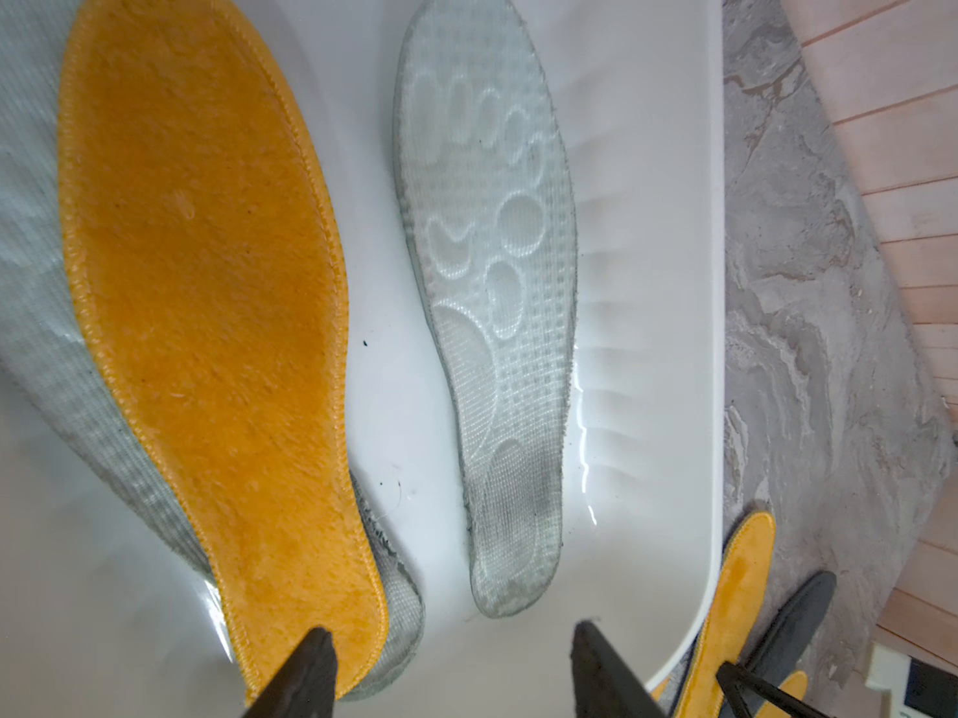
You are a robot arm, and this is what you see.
Which of the two gets the smaller horizontal pixel coordinate, the pale translucent insole @ (485, 196) or the fuzzy orange insole @ (204, 266)?
the fuzzy orange insole
If the gripper visits the fuzzy orange insole @ (204, 266) and then comes home, is the outward part of the trip rightward as seen from the wrist camera?
no
